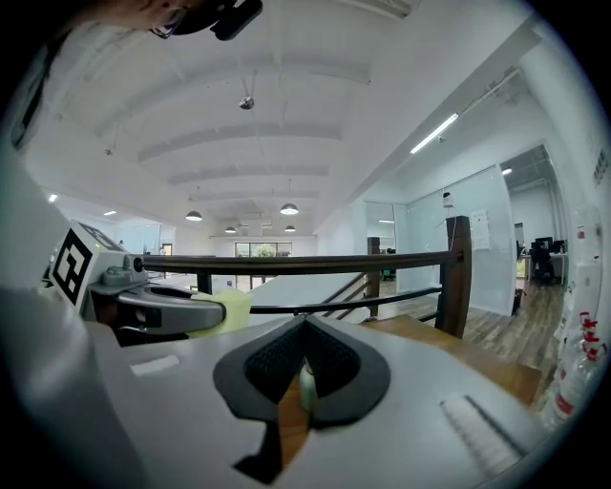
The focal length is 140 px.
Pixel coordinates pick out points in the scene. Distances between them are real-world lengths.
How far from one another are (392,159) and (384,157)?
0.117 meters

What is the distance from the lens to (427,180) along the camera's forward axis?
2.611 meters

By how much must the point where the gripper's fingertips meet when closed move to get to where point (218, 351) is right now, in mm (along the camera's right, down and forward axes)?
(-31, -5, -57)

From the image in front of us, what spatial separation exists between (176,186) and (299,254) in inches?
221.94

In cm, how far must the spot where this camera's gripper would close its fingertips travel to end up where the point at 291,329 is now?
1.8

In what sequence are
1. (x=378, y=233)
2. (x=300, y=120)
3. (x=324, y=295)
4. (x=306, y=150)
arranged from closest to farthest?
(x=324, y=295), (x=300, y=120), (x=306, y=150), (x=378, y=233)

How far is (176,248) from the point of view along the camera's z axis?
15.331ft

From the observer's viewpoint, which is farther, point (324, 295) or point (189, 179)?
point (189, 179)

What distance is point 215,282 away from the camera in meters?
5.846

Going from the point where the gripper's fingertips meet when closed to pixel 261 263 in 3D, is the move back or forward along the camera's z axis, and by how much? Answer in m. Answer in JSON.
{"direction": "forward", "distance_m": 0.511}

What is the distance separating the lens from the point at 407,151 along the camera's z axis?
130.5 centimetres

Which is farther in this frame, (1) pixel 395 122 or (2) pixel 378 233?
(2) pixel 378 233

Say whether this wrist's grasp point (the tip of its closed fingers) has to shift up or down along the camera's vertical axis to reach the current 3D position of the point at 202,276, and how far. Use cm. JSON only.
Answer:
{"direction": "down", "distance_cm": 9.8}

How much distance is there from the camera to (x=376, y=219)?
375.0cm

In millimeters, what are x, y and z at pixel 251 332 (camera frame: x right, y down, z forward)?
(-31, 53, 76)

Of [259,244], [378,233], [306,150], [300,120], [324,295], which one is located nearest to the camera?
[324,295]

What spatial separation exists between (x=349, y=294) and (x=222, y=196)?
5.390 meters

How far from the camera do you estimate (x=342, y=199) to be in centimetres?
324.3

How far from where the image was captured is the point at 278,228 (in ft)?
20.171

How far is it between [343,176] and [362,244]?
165.8 centimetres

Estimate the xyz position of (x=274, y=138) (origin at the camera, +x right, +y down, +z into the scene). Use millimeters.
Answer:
(-690, -2534, 2921)

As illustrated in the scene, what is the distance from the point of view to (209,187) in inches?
181.63

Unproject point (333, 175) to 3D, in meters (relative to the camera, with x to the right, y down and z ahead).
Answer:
(0.838, -1.949, 3.752)

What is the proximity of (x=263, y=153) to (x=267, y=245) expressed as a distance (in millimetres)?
3609

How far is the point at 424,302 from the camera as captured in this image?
2555mm

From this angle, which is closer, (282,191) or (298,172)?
(298,172)

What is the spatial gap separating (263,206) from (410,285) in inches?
230.39
